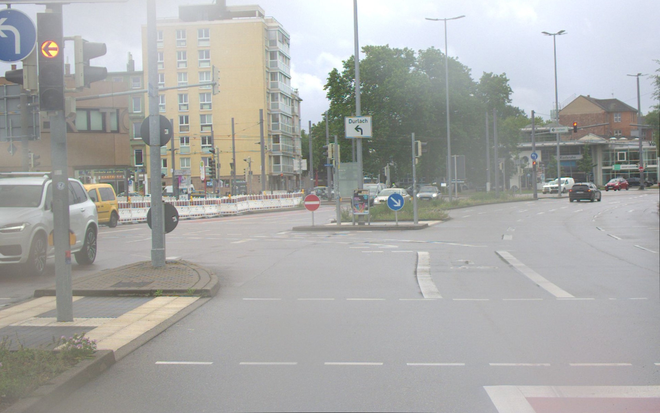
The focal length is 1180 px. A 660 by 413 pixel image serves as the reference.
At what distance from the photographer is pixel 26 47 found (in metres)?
13.0

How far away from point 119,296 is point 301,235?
65.9 feet

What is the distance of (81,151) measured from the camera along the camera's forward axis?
64.1 metres

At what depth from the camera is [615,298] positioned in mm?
16132

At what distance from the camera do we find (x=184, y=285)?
16.9 metres

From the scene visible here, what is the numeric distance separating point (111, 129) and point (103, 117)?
742 millimetres

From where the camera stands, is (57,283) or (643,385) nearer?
(643,385)

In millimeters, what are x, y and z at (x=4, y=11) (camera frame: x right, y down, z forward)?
(-3601, -2113, 13139)

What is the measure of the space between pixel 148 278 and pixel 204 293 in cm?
254

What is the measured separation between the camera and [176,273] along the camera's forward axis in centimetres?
1903

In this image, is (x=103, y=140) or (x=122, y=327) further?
(x=103, y=140)

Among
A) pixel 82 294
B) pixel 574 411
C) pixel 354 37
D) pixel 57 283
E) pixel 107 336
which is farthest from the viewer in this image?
pixel 354 37

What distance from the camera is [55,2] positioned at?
13002 mm

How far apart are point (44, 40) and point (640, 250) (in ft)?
57.3

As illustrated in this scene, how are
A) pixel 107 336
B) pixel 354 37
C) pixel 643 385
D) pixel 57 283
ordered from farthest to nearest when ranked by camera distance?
1. pixel 354 37
2. pixel 57 283
3. pixel 107 336
4. pixel 643 385

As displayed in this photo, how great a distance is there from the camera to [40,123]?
160 ft

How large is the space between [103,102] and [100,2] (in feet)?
174

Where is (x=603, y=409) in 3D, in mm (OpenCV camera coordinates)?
(1928, 1436, 8228)

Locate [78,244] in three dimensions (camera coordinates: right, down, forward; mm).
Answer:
(-4724, 793, 22308)

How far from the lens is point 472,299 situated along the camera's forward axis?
631 inches

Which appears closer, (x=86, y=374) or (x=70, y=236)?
(x=86, y=374)

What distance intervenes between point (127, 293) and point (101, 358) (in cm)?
651

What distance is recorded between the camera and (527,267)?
2199 centimetres
